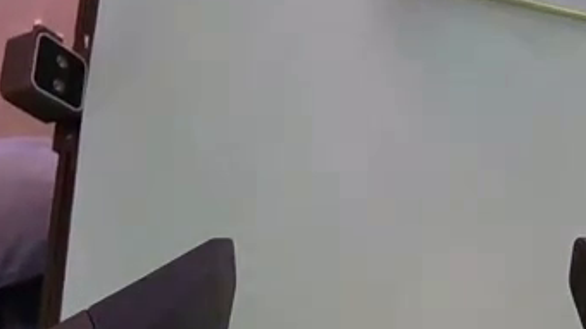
### how far away is point column 66, row 166 from the camera in this shot
Answer in millimetres. Number only.
402

### What's farther from the viewpoint: point column 528, row 316 or point column 545, row 23?
point column 545, row 23

### Let me check the distance from point column 545, row 23 to point column 57, row 9. Answer in millimetres. Number only.
1629

### Along the viewing direction, how far away is point column 188, row 16? Answer in millimetres. Number only.
419

### Compute the norm of the vector from point column 490, row 328 to point column 66, row 166. Answer in millimetres. Number only.
294

### Camera-to-point column 490, row 328 range? Answer in millimetres. Number only.
273

